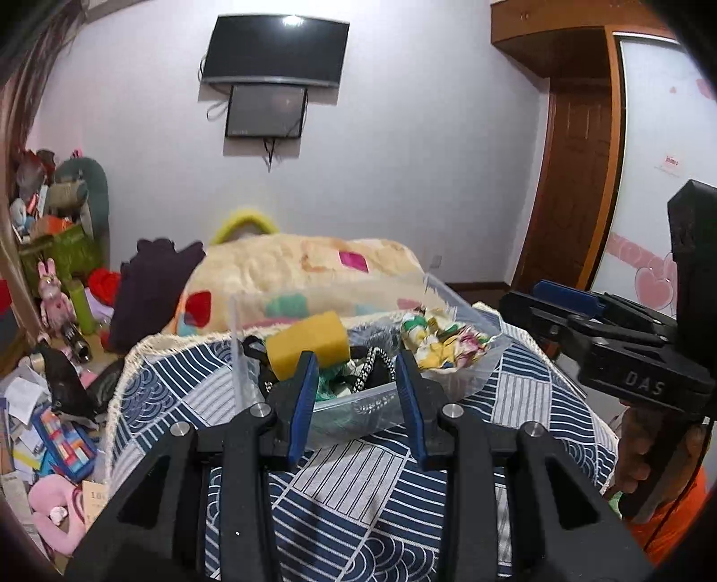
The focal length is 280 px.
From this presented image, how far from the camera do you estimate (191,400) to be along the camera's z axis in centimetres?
23.3

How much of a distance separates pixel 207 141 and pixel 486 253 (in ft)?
7.046

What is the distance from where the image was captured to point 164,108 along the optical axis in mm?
938

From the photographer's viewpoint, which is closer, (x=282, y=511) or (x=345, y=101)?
(x=282, y=511)

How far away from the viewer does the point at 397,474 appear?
193mm

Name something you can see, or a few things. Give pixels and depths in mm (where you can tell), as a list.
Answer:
- wooden door (573, 188): 1513 mm
- black-and-white braided band (369, 365)
- clear plastic bin (358, 402)
- beige patchwork blanket (305, 268): 720 mm
- blue patterned cloth (358, 492): 178 mm
- floral cloth (444, 342): 223 mm

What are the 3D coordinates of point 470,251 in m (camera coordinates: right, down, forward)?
(0.883, -0.298, 2.038)

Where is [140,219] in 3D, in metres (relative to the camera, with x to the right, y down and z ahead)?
(-1.234, -0.399, 1.162)

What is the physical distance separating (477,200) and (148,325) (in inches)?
80.96

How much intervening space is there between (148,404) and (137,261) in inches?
22.44

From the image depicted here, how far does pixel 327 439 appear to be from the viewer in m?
0.205

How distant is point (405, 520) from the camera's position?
15.5cm

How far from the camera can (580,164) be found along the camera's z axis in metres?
1.407

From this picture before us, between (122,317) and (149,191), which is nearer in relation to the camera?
(122,317)

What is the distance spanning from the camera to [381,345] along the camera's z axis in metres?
0.273

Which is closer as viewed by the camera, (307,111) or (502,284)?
(307,111)

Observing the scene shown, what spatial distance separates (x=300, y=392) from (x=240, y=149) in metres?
1.492

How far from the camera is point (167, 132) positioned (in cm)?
101.4
